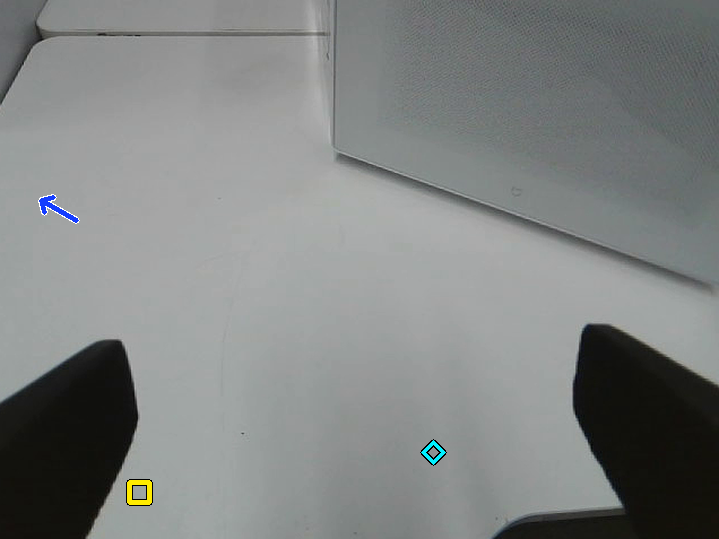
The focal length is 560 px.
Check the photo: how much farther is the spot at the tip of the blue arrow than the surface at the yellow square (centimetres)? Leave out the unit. 14.5
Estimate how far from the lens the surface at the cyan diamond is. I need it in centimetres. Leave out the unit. 36.7
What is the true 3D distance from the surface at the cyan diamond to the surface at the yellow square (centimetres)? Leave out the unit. 18.3
